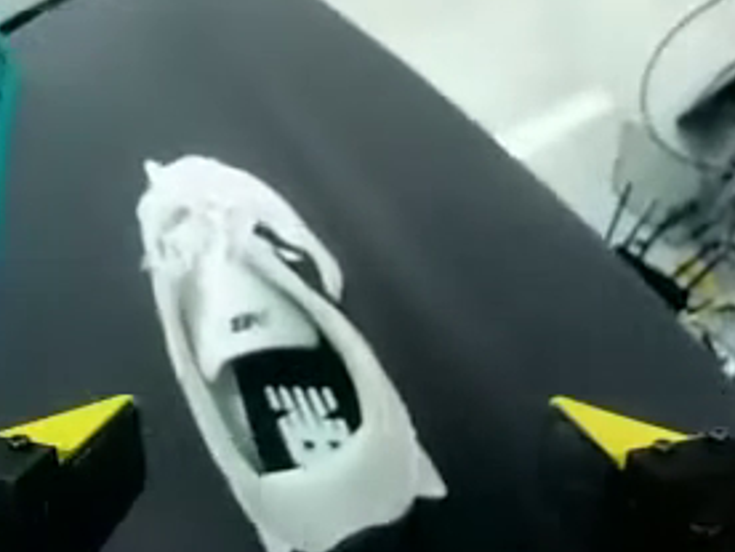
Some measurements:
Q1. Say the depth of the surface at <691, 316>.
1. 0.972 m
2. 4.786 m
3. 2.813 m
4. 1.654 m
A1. 1.

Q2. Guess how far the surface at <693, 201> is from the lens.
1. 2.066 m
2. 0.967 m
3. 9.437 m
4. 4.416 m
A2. 2.

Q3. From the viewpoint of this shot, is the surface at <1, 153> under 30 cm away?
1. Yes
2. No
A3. 2.

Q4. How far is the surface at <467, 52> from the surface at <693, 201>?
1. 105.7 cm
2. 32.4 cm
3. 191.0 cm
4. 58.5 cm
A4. 1.

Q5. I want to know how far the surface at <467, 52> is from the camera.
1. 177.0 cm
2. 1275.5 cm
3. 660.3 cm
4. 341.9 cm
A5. 1.

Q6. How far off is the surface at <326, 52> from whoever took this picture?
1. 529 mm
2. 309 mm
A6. 1.

